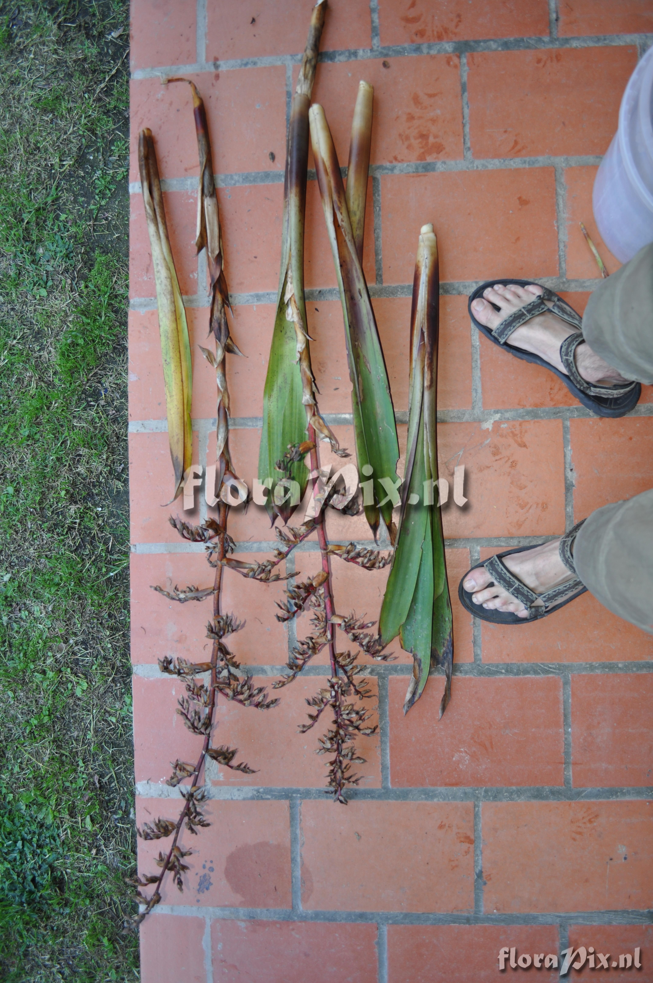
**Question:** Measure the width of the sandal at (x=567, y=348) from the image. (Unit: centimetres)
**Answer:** 9.3cm

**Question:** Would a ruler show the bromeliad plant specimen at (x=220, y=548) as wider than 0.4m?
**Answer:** no

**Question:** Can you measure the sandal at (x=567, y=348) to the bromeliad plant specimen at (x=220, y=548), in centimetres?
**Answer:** 60.8cm

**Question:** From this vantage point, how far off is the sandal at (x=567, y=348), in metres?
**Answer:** 1.025m

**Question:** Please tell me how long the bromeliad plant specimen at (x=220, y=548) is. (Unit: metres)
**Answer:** 1.155m

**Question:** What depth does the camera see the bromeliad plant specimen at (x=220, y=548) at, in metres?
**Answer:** 0.963m

